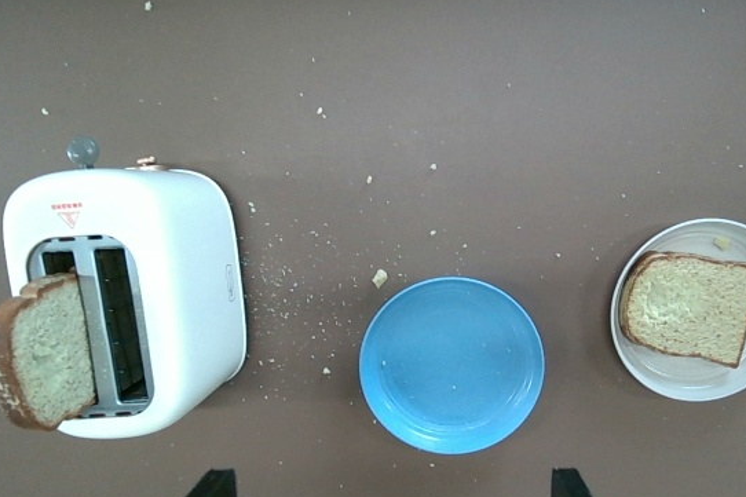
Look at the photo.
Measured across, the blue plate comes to 19.6cm.
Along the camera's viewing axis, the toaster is 41.1cm out.
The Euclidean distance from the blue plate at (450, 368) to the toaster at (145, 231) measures 33.0cm.
